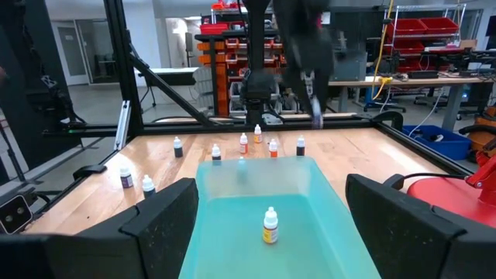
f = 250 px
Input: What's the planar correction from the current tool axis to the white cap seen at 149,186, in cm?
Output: 17.3 centimeters left; 15.6 centimeters down
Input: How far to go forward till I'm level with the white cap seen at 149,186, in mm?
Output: 256 millimeters
